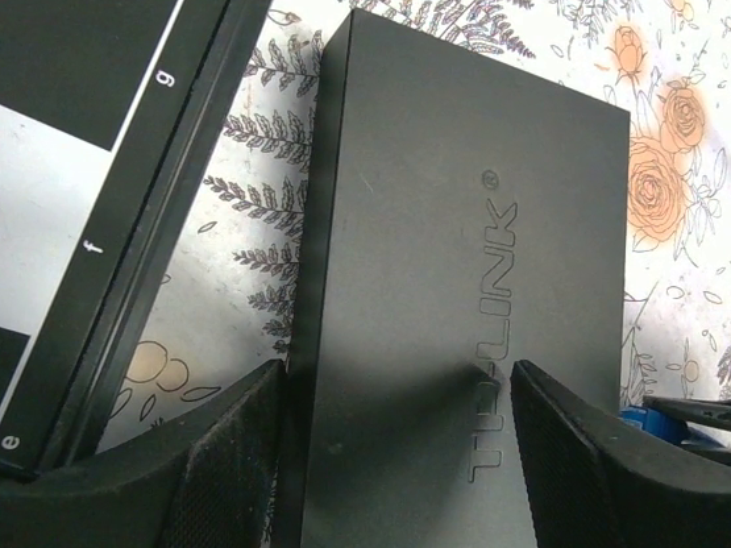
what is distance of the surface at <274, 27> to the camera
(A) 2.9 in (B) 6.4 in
(B) 6.4 in
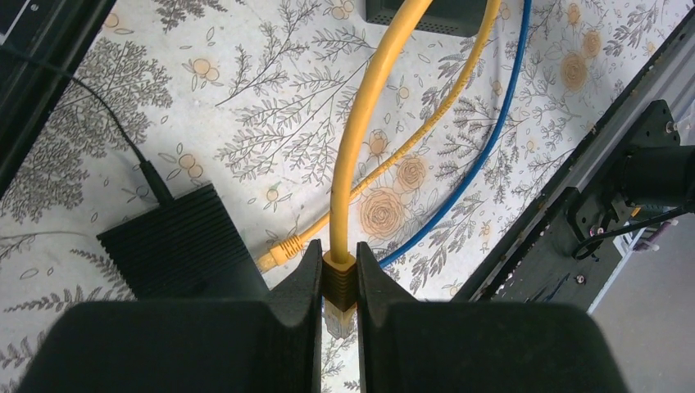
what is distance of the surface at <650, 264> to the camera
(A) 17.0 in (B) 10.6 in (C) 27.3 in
(A) 17.0 in
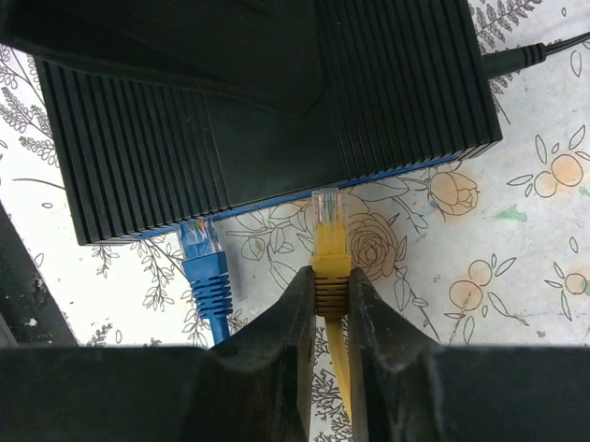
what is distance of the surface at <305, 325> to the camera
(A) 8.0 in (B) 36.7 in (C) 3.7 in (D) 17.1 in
(C) 3.7 in
